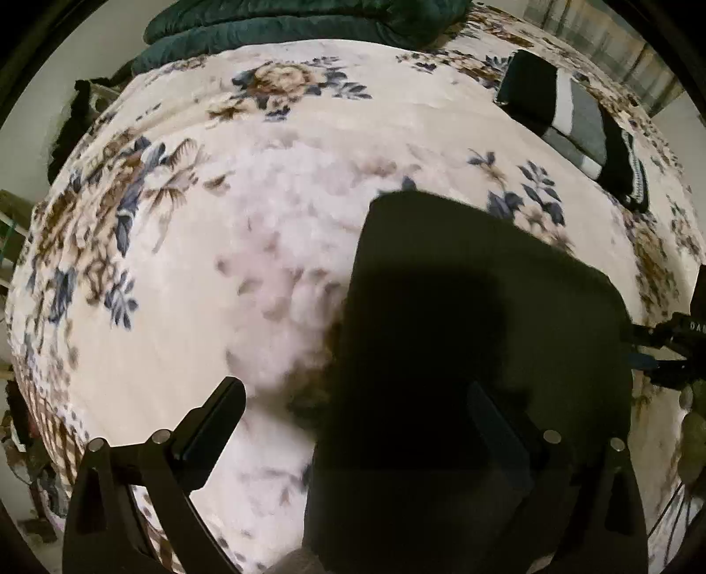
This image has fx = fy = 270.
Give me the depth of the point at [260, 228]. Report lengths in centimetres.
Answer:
19.5 cm.
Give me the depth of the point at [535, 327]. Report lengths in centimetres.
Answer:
12.3 cm.
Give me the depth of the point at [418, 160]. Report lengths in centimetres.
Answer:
21.7 cm.
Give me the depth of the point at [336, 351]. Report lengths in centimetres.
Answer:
17.4 cm.
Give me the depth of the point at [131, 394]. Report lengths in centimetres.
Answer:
15.6 cm.
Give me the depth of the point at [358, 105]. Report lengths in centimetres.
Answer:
23.5 cm.
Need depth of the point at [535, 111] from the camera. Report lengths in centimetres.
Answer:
22.3 cm.
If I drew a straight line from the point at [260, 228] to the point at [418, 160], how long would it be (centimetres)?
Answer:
15.1 cm.
